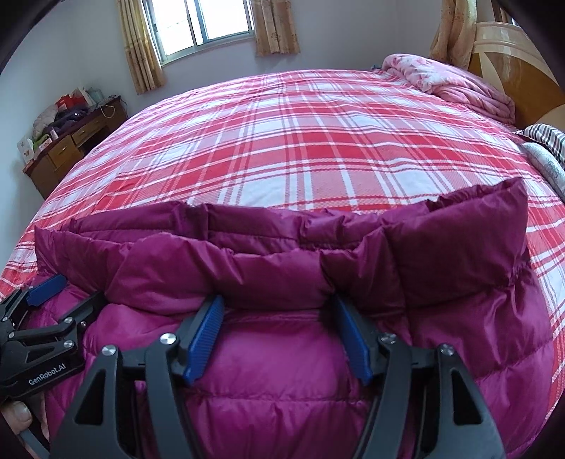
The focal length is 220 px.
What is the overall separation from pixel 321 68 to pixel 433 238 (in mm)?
2009

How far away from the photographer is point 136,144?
1.357ft

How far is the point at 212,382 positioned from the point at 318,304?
6.6 cm

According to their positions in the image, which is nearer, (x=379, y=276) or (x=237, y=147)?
(x=379, y=276)

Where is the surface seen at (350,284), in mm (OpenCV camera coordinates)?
(38, 22, 103)

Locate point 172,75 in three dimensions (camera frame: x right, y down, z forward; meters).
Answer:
(-0.974, -1.573, 1.429)

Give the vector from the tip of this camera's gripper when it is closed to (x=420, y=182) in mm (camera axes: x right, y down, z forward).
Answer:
(149, -97, 54)

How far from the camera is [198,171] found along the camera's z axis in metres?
0.252

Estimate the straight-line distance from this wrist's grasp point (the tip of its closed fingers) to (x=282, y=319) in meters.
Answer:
0.022

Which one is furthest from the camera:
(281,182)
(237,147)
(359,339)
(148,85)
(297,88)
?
(148,85)

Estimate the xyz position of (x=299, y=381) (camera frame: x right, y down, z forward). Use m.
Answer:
(0.011, 0.063, 0.082)

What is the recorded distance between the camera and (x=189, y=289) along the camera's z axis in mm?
105

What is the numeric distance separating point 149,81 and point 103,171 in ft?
6.008

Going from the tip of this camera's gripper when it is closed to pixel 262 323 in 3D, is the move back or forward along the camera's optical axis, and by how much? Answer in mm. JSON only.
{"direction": "back", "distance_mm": 22}

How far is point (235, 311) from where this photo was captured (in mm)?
113

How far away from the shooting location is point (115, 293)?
0.339ft

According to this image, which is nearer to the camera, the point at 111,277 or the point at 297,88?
the point at 111,277

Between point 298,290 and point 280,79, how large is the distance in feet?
2.865

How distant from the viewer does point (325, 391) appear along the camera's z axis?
7.7cm

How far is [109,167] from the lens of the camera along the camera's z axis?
0.371 meters

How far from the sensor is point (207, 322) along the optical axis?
88 mm

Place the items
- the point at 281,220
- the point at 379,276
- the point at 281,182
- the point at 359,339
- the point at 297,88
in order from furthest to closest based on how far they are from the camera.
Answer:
the point at 297,88, the point at 281,182, the point at 281,220, the point at 379,276, the point at 359,339

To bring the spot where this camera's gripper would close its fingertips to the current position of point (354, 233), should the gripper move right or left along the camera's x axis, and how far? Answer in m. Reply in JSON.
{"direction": "right", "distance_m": 0.043}

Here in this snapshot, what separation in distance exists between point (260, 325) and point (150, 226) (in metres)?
0.093

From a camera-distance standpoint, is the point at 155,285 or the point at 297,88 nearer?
the point at 155,285

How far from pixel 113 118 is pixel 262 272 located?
2476 millimetres

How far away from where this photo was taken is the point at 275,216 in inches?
4.84
